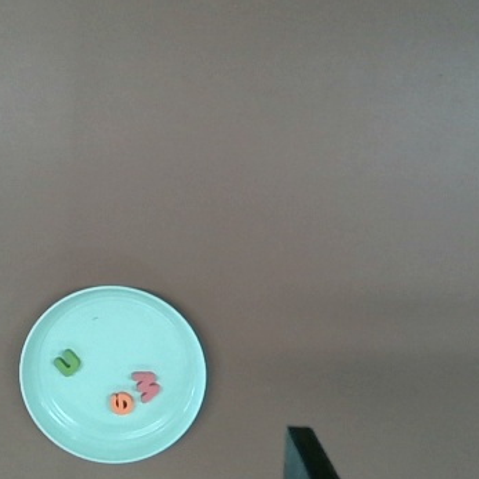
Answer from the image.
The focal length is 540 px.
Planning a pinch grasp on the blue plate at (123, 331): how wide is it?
197 millimeters
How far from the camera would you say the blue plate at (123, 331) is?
577 millimeters
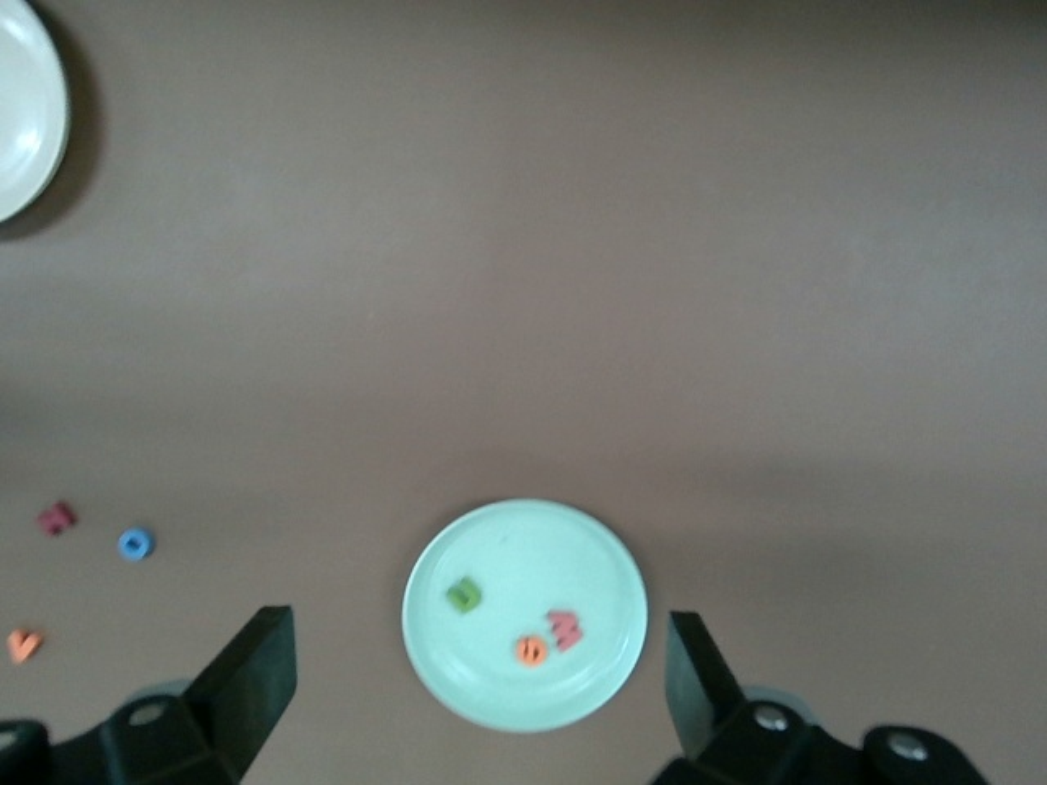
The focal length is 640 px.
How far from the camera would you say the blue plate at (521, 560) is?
525 millimeters
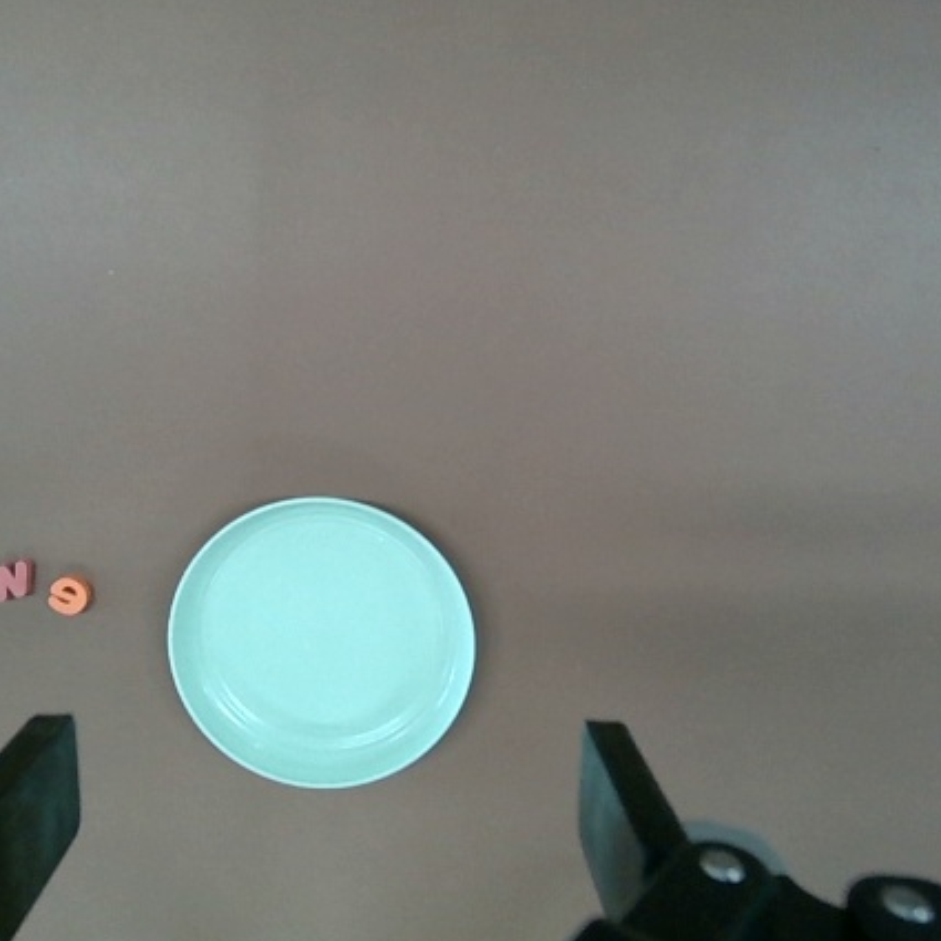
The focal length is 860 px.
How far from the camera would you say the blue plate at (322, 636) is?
569 millimeters
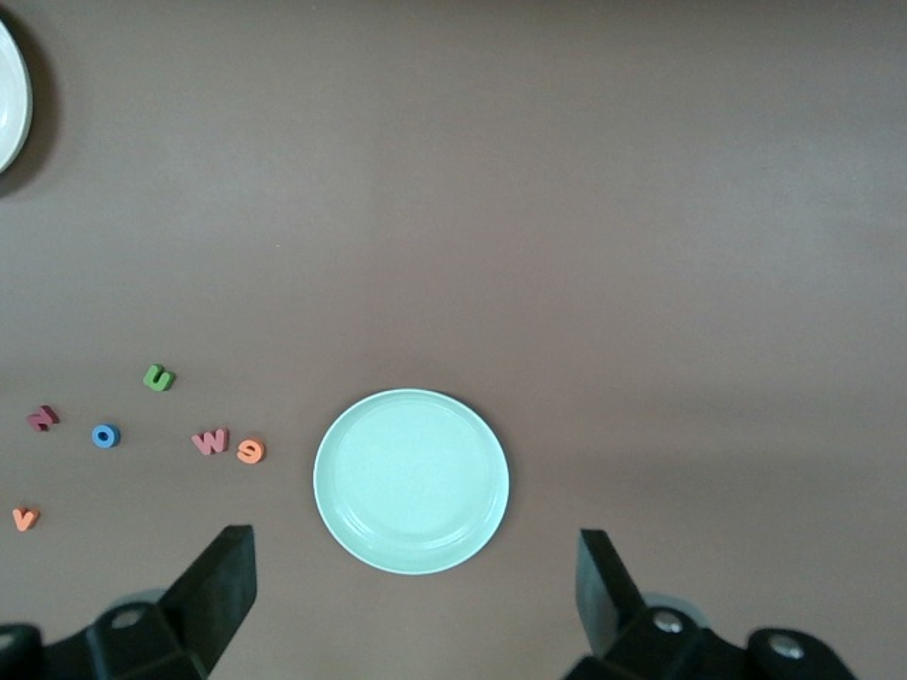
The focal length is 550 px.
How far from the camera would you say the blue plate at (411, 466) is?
570 millimeters
